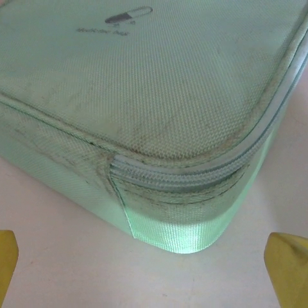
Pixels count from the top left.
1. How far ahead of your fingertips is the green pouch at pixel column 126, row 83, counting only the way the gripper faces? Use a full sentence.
Ignoring sideways offset, the green pouch at pixel column 126, row 83 is ahead of the fingertips along the gripper's pointing direction by 0.068 m.
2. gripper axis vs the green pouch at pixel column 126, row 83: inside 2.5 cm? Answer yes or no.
No.
